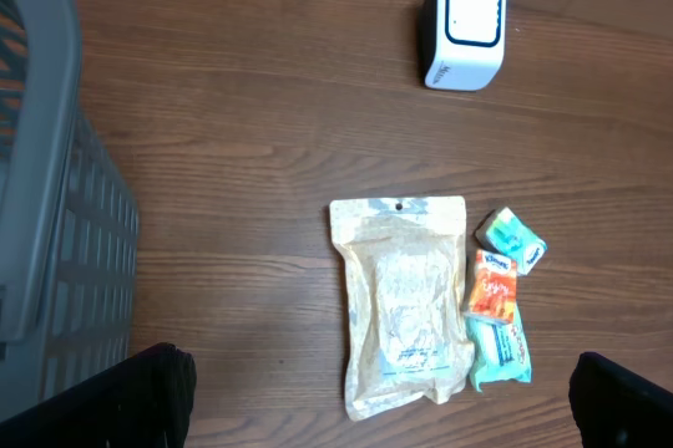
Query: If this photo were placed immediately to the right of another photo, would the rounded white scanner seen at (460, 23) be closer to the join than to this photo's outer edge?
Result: no
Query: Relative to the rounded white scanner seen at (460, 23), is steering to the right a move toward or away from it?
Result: toward
